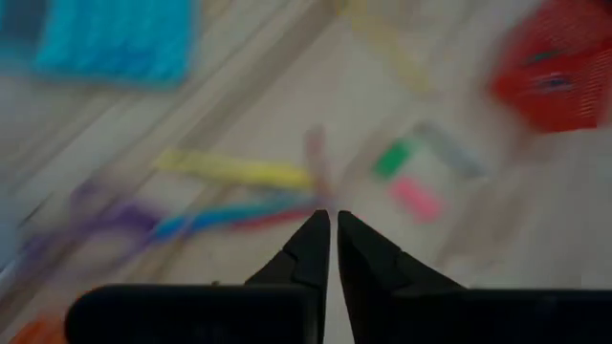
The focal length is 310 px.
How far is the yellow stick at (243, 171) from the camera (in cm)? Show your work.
Actual size ≈ 14.2 cm
Edges: (156, 159), (312, 181)
Size in the image = √((312 − 156)² + (181 − 159)²) = 158 px
Distance = focal length × actual size / size in the image = 310 × 14.2 / 158 = 27.9 cm
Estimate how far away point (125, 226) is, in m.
0.252
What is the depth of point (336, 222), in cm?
29.1
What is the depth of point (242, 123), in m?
0.296
